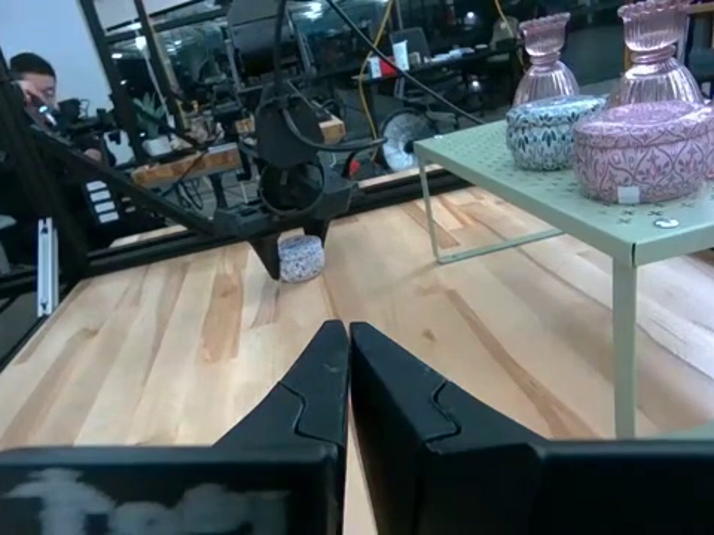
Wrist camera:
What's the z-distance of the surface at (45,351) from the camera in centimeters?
52.3cm
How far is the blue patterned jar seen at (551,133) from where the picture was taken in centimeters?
31.9cm
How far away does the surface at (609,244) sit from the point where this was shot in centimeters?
23.6cm
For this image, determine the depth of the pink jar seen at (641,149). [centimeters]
24.0cm
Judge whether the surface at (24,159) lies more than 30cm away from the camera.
yep
